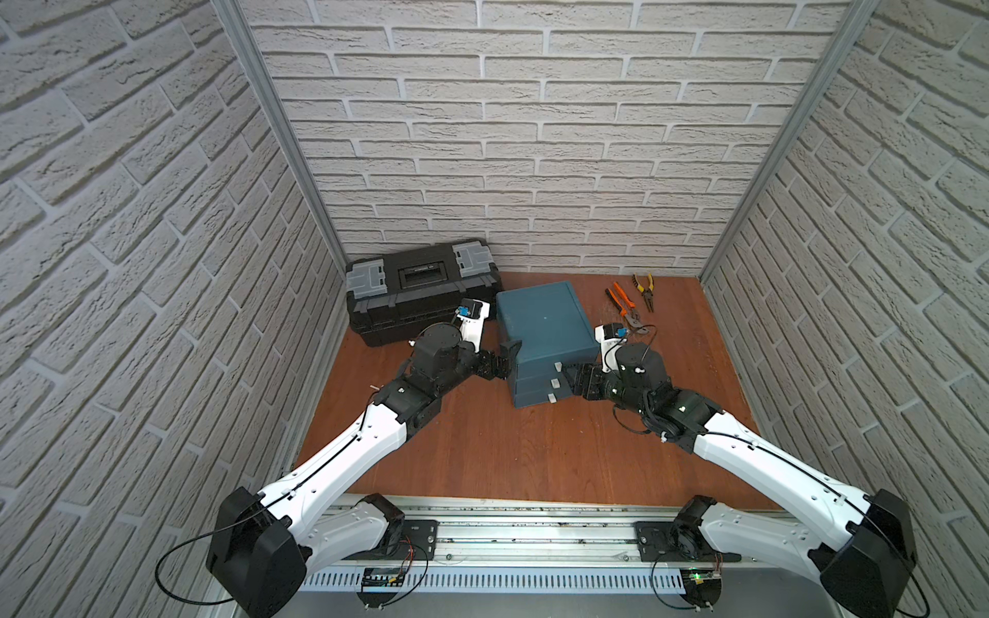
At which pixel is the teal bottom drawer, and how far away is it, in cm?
(549, 395), 92.3 cm
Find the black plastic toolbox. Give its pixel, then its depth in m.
(399, 298), 0.942 m
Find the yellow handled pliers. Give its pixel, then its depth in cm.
(647, 292), 118.8 cm
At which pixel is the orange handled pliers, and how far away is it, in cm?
(634, 320), 111.7 cm
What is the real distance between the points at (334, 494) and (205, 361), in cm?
42.3
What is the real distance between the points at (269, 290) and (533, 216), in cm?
70.6
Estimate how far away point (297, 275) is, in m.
0.975
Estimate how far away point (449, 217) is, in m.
1.102
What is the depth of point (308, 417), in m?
0.944
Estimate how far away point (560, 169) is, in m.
0.983
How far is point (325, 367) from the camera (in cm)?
103.7
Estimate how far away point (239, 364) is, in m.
0.764
